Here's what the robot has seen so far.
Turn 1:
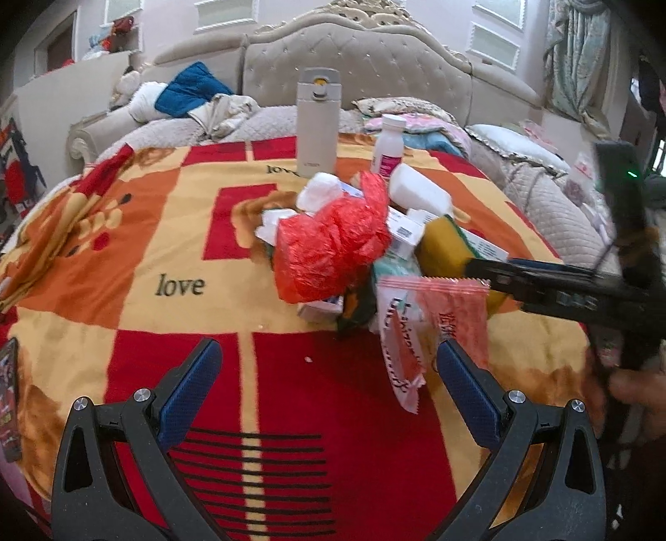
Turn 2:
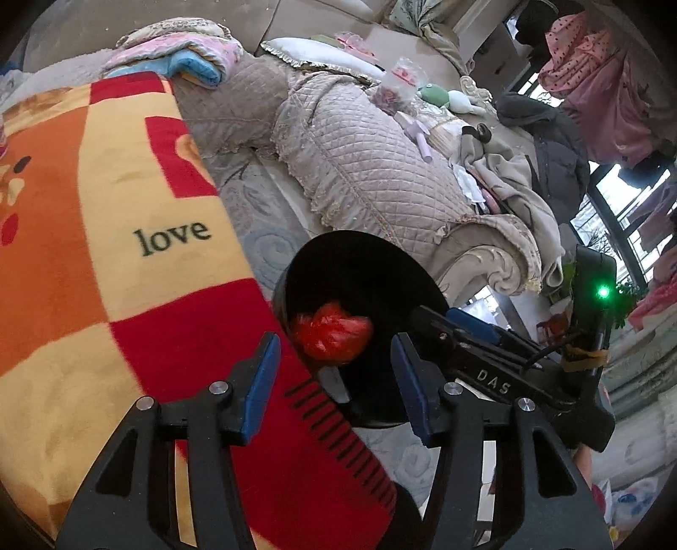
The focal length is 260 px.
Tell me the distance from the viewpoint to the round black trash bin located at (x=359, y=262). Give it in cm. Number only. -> 29.8
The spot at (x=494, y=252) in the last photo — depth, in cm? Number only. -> 52.4
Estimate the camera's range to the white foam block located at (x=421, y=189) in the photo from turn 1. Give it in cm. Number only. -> 28.1
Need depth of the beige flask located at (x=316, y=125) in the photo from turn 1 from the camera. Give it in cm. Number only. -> 31.7
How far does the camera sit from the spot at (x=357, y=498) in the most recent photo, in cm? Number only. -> 11.9
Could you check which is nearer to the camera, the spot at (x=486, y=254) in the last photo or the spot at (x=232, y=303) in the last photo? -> spot at (x=232, y=303) in the last photo
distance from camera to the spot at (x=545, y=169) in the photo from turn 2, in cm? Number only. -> 79.4
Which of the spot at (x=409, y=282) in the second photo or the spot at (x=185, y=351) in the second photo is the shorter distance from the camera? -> spot at (x=185, y=351) in the second photo
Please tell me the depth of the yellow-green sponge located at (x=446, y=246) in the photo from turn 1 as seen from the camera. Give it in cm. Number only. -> 19.7
